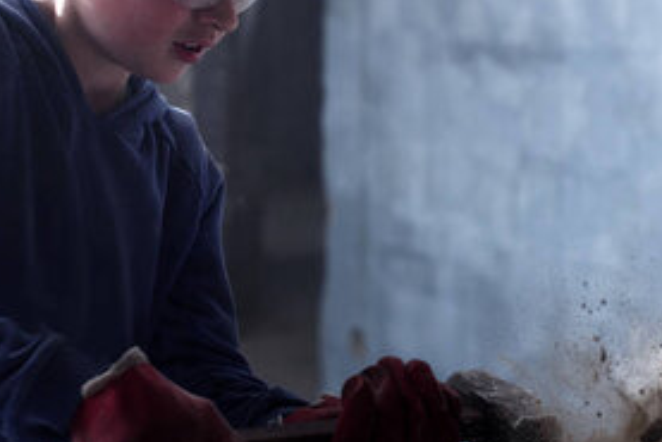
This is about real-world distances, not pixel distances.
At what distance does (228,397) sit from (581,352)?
46cm

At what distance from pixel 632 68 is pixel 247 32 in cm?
365

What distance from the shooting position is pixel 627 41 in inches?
145

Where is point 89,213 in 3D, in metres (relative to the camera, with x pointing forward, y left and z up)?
(1.70, 0.29, 0.01)

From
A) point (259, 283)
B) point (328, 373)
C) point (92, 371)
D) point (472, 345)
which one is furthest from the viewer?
point (259, 283)

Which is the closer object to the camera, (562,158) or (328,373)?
(562,158)

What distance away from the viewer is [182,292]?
1901mm

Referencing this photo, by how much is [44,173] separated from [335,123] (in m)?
3.75

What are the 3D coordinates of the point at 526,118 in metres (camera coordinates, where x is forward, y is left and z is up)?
(4.21, -0.60, 0.31)

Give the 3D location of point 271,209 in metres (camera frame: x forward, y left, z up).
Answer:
(8.38, 0.36, 0.07)

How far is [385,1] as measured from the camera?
16.4 feet

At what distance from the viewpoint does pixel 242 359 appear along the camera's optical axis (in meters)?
1.87

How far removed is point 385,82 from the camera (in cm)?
504

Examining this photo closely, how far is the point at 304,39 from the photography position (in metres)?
8.07

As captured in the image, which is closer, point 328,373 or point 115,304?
point 115,304

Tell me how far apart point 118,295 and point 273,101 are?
6.46m

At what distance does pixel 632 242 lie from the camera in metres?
3.64

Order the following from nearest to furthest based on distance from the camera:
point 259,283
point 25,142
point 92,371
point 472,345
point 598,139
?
1. point 92,371
2. point 25,142
3. point 598,139
4. point 472,345
5. point 259,283

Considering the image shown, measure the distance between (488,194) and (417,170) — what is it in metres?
0.48

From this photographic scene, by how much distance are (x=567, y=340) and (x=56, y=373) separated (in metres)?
0.65

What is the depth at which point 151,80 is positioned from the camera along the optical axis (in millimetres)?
1734

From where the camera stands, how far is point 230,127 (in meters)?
6.80

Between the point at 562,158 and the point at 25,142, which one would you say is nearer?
the point at 25,142
